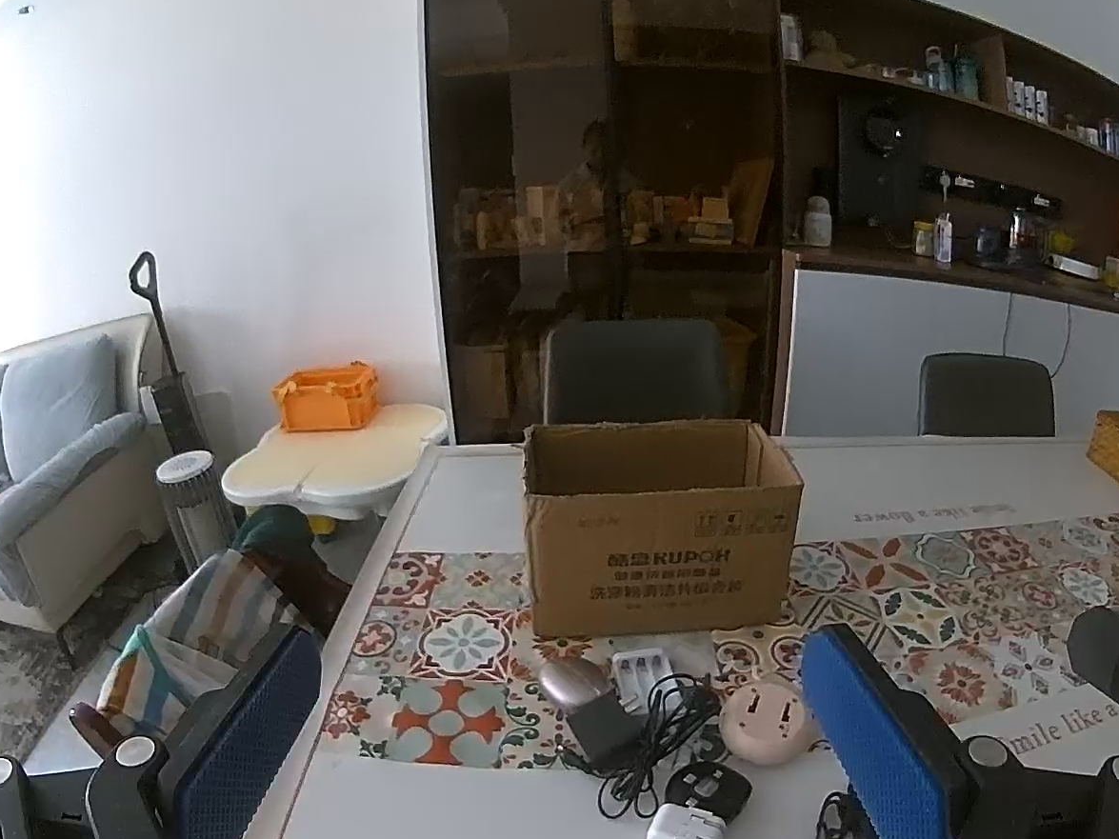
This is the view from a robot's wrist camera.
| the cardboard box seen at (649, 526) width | 225 mm |
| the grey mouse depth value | 439 mm |
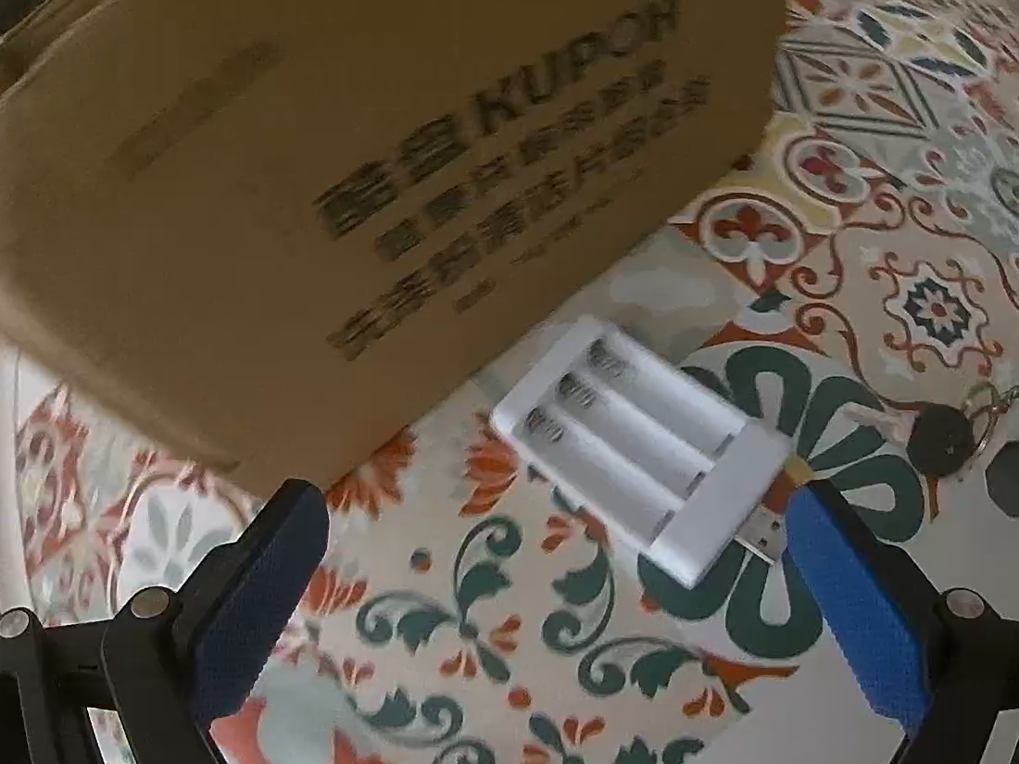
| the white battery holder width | 47 mm |
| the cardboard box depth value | 93 mm |
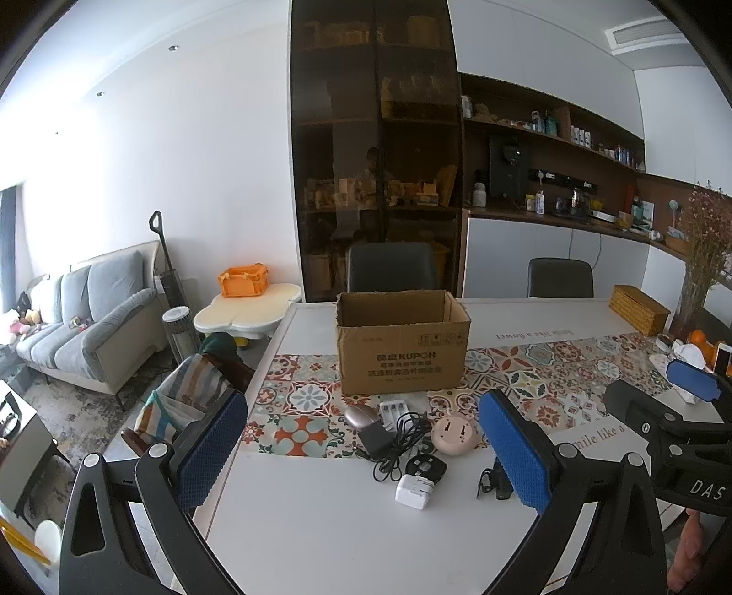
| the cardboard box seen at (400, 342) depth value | 464 mm |
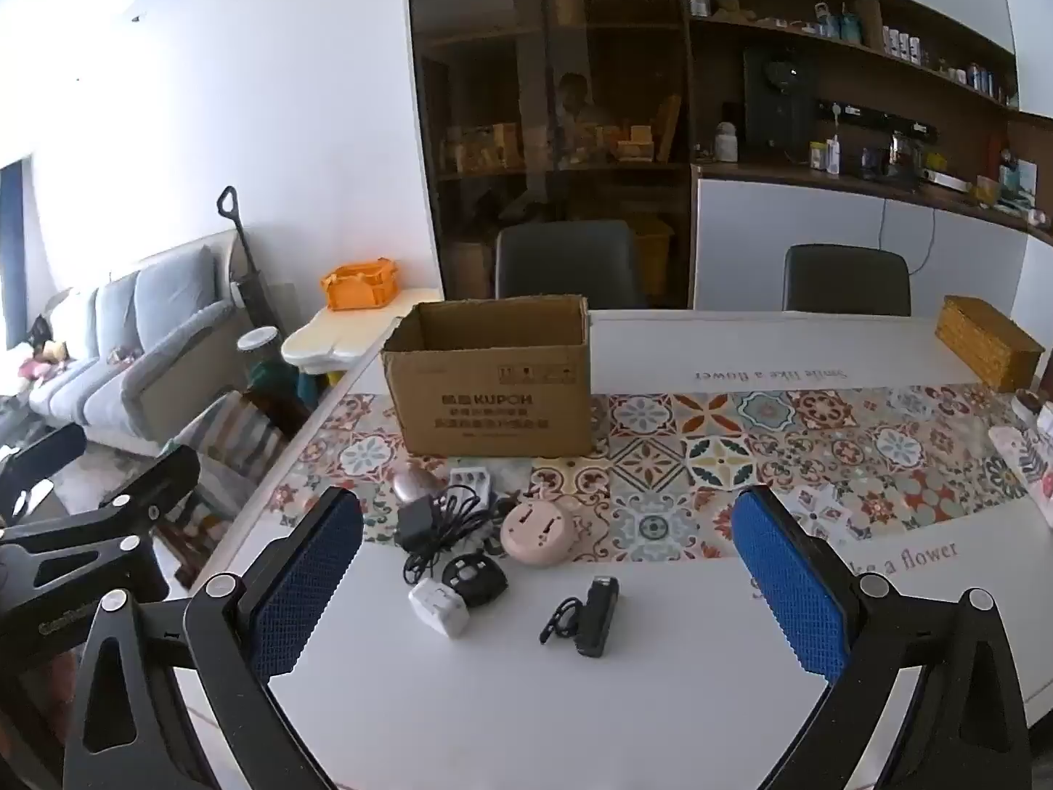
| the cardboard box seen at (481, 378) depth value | 478 mm |
